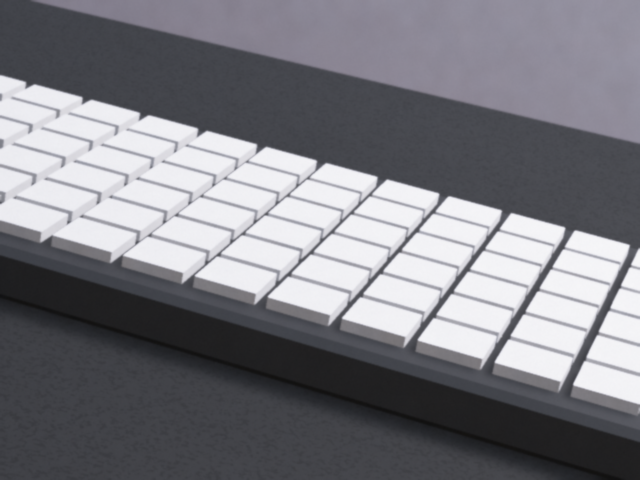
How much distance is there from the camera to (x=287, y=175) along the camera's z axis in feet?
1.813

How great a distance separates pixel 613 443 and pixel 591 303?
0.069 m

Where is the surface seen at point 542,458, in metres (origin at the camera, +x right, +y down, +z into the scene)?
(0.052, 0.051, 0.446)

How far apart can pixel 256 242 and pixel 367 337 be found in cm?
5.2

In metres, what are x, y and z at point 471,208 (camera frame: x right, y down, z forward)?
(0.044, -0.009, 0.555)

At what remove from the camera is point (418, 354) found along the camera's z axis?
0.455m

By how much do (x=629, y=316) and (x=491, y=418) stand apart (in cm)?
7.0

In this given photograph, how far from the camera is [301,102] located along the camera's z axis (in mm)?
686

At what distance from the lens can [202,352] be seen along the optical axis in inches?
18.21

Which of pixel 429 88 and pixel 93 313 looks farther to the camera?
pixel 429 88

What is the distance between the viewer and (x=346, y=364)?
45.2 cm

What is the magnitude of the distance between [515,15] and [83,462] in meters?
2.435

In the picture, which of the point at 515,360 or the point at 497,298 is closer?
the point at 515,360

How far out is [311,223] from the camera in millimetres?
518

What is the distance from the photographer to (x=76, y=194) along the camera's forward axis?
1.661 ft

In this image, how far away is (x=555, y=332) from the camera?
1.562 feet

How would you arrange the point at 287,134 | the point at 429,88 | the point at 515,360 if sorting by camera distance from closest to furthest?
1. the point at 515,360
2. the point at 287,134
3. the point at 429,88

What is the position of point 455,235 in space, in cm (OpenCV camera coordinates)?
(3.7, -0.1, 53.0)

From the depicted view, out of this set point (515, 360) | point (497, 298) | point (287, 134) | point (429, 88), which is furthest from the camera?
point (429, 88)

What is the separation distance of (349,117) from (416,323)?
0.732 ft

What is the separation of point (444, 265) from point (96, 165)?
0.101 metres

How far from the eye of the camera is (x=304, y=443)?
0.432m
